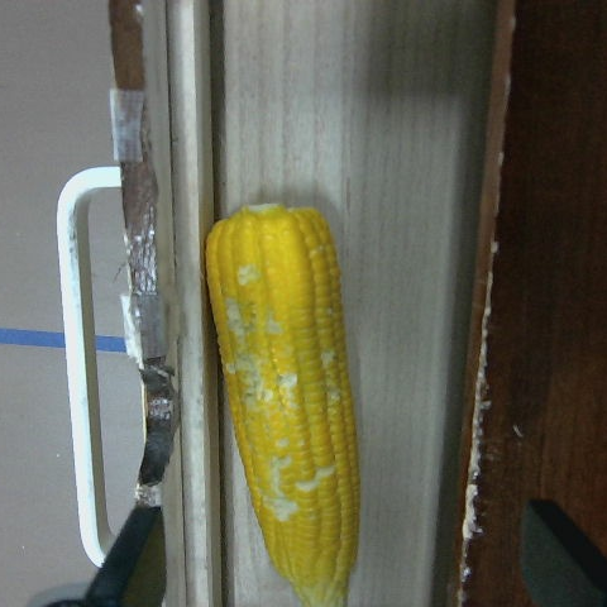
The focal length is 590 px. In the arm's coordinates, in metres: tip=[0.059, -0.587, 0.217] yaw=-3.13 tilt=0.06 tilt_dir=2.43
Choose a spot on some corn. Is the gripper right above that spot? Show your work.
Corn: pixel (271, 262)
Spot straight below the gripper: (321, 441)
Gap right in the image ≈ -0.017 m
Gap up in the image ≈ 0.066 m
Image right, in the arm's axes = (cos(yaw), sin(yaw)) = (cos(-3.13), sin(-3.13)) = (-1.000, -0.012)
Image up, in the arm's axes = (-sin(yaw), cos(yaw)) = (0.012, -1.000)
Move = gap right × image right + gap up × image up = -0.017 × (-1.000, -0.012) + 0.066 × (0.012, -1.000) = (0.018, -0.066) m
Goal = tip + move = (0.059, -0.587) + (0.018, -0.066) = (0.077, -0.653) m
Distance to move = √(0.018² + (-0.066)²) = 0.068 m
Lined up (within 0.02 m)? 0.068 ≥ 0.02, so no
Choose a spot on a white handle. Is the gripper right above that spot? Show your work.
White handle: pixel (103, 177)
Spot straight below the gripper: (321, 441)
Gap right in the image ≈ -0.077 m
Gap up in the image ≈ 0.097 m
Image right, in the arm's axes = (cos(yaw), sin(yaw)) = (cos(-3.13), sin(-3.13)) = (-1.000, -0.012)
Image up, in the arm's axes = (-sin(yaw), cos(yaw)) = (0.012, -1.000)
Move = gap right × image right + gap up × image up = -0.077 × (-1.000, -0.012) + 0.097 × (0.012, -1.000) = (0.078, -0.096) m
Goal = tip + move = (0.059, -0.587) + (0.078, -0.096) = (0.137, -0.683) m
Distance to move = √(0.078² + (-0.096)²) = 0.124 m
Lined up (within 0.02 m)? 0.124 ≥ 0.02, so no
